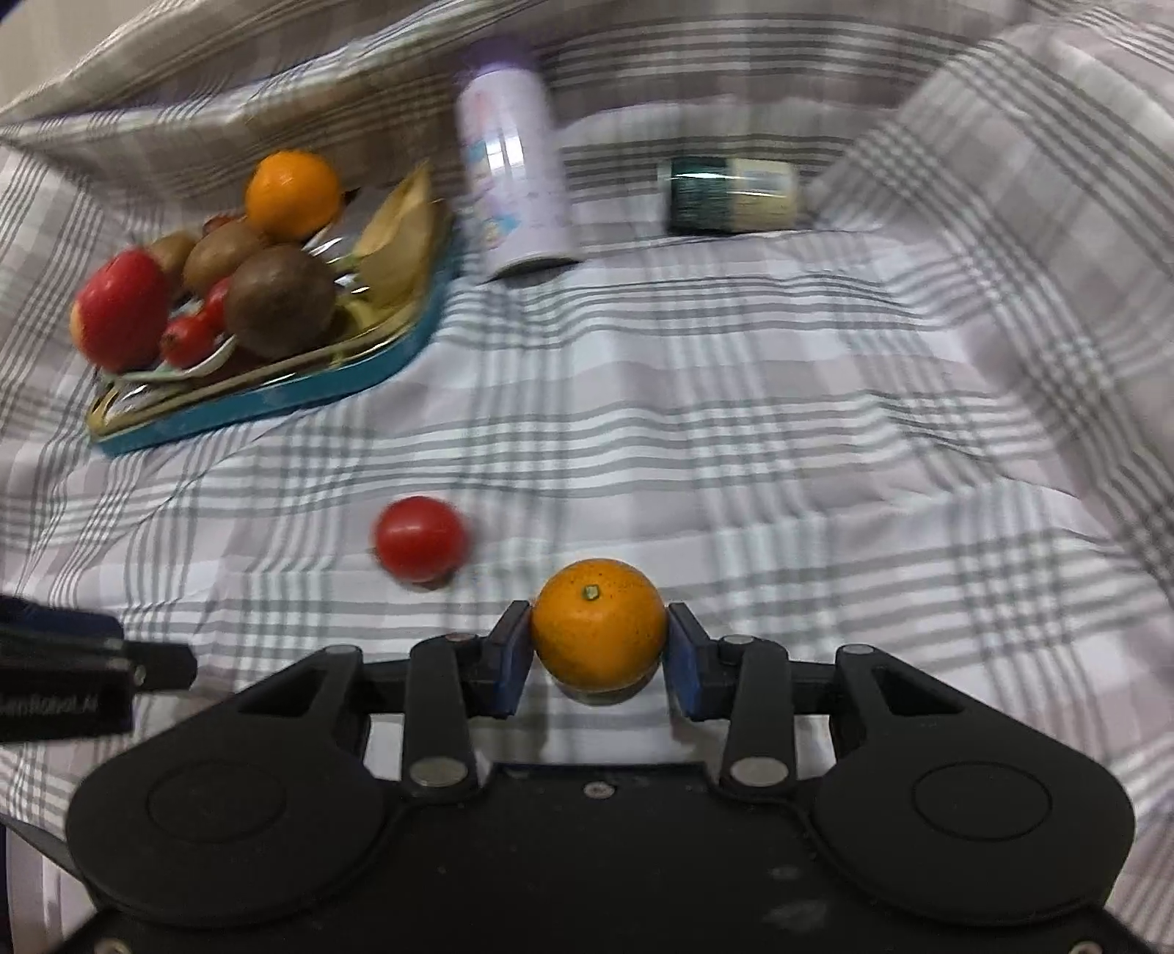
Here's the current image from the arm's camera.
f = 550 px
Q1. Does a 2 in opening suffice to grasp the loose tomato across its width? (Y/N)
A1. Y

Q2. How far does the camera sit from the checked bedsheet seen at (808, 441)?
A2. 8.8 in or so.

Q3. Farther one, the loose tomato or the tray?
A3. That would be the tray.

